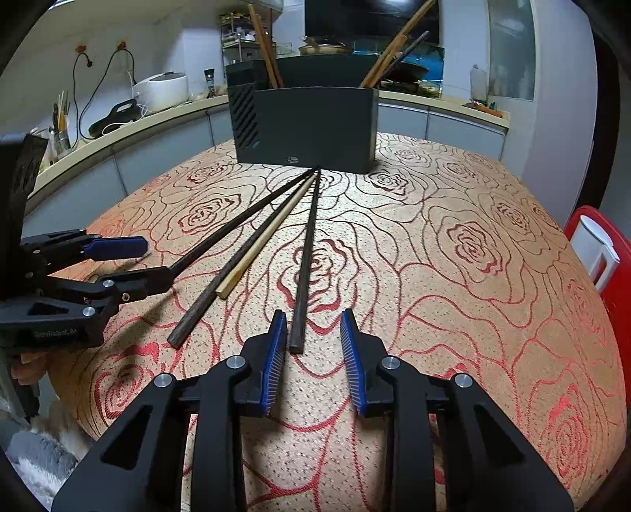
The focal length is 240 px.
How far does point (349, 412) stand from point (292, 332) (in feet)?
0.172

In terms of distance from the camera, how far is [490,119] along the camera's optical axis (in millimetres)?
721

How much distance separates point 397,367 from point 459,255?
0.474 ft

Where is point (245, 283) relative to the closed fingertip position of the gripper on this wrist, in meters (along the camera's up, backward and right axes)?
(0.020, -0.028, -0.046)

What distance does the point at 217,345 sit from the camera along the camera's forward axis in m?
0.122

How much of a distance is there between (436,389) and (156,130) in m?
0.901

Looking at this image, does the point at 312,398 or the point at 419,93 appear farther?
the point at 419,93

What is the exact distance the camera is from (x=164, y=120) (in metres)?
0.599

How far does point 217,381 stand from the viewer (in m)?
0.065

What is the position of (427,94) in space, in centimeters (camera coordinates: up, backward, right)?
(105.2, -116.3, 73.1)

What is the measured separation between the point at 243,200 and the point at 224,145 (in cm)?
30.6

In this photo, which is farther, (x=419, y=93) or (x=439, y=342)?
(x=419, y=93)

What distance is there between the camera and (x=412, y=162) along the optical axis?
346 millimetres

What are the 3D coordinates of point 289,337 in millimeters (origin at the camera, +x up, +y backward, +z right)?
(-42, -125, -13)

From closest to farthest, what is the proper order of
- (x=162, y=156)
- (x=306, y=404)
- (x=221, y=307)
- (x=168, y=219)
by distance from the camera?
1. (x=306, y=404)
2. (x=221, y=307)
3. (x=168, y=219)
4. (x=162, y=156)

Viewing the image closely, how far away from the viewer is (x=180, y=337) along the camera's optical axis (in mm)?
119

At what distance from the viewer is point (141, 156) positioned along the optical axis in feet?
1.907

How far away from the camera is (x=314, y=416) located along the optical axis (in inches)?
3.67

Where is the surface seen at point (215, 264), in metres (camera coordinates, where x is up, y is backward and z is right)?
(-0.004, -0.173, -0.074)

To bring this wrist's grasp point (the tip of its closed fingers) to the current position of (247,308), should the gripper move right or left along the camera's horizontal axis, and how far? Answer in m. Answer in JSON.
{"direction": "left", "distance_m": 0.041}

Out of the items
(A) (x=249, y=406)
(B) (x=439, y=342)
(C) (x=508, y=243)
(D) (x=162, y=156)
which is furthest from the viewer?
(D) (x=162, y=156)

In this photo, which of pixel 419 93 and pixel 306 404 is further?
pixel 419 93

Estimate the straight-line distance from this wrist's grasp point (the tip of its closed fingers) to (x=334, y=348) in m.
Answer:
0.017

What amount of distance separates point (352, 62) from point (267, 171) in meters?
0.195

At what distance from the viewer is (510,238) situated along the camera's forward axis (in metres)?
0.194

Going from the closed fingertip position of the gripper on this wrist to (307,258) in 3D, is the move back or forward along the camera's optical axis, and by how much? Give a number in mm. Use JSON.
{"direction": "forward", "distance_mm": 43}

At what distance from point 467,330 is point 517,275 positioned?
92mm
